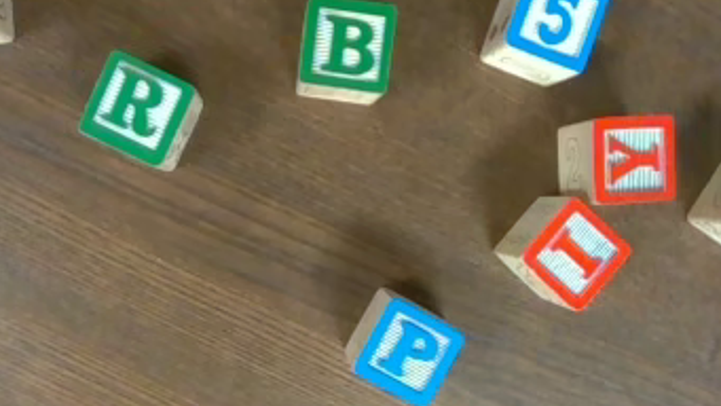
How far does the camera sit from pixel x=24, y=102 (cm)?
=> 25.1 centimetres
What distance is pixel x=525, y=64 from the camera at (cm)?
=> 25.4 centimetres
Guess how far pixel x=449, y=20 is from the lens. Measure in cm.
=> 26.9 centimetres
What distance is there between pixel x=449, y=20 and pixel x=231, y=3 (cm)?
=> 8.3 centimetres
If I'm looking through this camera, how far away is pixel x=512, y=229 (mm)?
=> 269 millimetres
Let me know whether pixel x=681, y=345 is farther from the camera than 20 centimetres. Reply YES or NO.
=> YES
